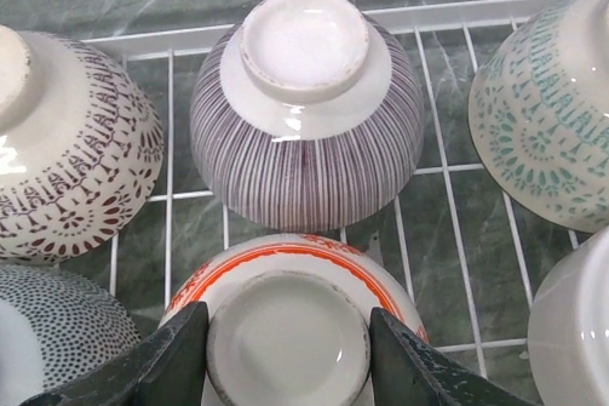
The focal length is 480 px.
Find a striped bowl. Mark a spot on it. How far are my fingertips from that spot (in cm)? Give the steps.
Where the fingertips would meet: pixel (300, 320), depth ≈ 14.9 cm
Striped bowl: pixel (306, 106), depth ≈ 17.9 cm
Forward = object depth - fingertip depth = 17.9 - 14.9 = 3.0 cm
Right of the fingertips ≈ 0.3 cm
Down from the fingertips ≈ -7.7 cm
Distance = sqrt(forward^2 + right^2 + down^2) = sqrt(3.0^2 + 0.3^2 + (-7.7)^2) = 8.3 cm
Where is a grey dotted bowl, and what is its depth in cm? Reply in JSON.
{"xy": [3, 335], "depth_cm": 15.7}
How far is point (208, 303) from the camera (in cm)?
15.5
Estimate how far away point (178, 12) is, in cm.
31.9
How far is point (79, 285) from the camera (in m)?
0.197
